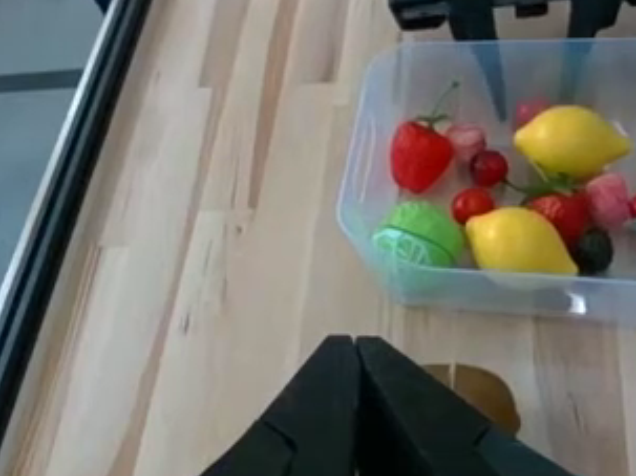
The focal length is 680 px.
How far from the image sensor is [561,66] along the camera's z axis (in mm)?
421

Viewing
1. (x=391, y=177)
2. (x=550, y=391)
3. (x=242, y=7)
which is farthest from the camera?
(x=242, y=7)

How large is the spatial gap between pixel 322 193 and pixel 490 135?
0.117m

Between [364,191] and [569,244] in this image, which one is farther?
[364,191]

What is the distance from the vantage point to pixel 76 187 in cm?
50.6

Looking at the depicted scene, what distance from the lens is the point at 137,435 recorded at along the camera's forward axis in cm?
39.7

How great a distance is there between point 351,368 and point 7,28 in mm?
2252

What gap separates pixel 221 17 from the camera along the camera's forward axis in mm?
570

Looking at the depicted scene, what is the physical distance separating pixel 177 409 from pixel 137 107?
0.836ft

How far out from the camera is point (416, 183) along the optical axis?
436 mm

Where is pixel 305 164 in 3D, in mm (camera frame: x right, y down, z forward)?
(-9, -50, 469)

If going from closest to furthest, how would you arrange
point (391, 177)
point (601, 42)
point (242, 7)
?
point (601, 42), point (391, 177), point (242, 7)

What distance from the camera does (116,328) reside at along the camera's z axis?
1.434 feet

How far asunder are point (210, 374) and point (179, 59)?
0.906ft

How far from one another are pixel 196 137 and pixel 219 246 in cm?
9.9

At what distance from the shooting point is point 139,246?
466 millimetres

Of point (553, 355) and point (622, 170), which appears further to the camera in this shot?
point (622, 170)

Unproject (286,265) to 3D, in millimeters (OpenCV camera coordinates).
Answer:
(-20, 18, 433)

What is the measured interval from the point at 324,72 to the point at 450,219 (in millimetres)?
168

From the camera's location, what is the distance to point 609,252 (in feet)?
1.252

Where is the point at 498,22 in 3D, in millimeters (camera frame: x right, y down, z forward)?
(134, -161, 511)

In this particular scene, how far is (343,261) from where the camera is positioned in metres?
0.426
